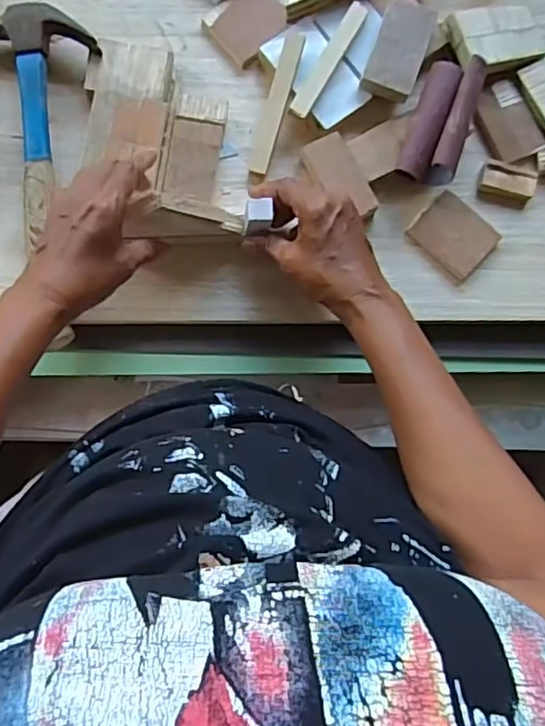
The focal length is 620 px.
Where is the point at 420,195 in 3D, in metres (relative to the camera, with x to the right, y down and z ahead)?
(0.123, -0.142, 0.530)

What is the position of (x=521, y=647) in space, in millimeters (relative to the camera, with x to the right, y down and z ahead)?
(73, 85, 190)

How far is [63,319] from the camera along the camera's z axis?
392mm

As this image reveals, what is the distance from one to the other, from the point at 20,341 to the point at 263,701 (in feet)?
0.877

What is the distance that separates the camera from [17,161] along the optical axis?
0.502 metres

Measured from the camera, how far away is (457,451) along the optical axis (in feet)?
1.248

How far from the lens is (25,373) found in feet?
1.231

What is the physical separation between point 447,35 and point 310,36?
0.390ft

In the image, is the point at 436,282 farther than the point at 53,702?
Yes

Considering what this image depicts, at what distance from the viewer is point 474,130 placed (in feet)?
1.780

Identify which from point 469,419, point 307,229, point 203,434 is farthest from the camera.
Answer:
point 307,229

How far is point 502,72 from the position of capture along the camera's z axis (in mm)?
542

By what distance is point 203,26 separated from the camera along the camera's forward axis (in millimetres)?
531

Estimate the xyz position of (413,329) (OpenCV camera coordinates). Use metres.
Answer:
(0.095, -0.023, 0.428)

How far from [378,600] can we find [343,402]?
36.4 centimetres

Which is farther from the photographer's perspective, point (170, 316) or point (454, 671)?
point (170, 316)

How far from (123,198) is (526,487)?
0.307m

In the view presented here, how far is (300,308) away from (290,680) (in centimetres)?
35.7

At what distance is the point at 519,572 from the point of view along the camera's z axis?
1.137 feet

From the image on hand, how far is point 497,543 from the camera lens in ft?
1.155

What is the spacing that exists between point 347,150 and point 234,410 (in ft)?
0.872

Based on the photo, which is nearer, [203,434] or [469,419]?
[203,434]

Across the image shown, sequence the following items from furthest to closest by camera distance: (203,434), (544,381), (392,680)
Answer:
(544,381)
(203,434)
(392,680)
